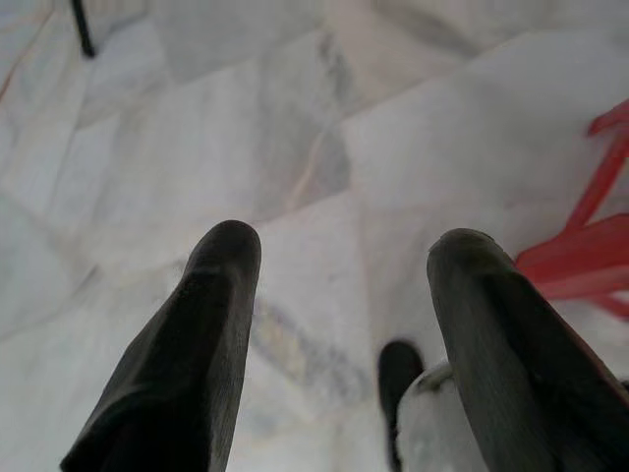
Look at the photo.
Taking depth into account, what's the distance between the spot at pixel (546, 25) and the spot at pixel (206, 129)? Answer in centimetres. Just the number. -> 74.1
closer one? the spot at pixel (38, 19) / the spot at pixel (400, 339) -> spot at pixel (400, 339)
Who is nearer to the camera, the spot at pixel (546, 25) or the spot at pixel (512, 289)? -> spot at pixel (512, 289)
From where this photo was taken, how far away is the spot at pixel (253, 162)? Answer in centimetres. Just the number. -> 71.3
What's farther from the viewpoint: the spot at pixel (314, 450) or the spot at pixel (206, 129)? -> spot at pixel (206, 129)
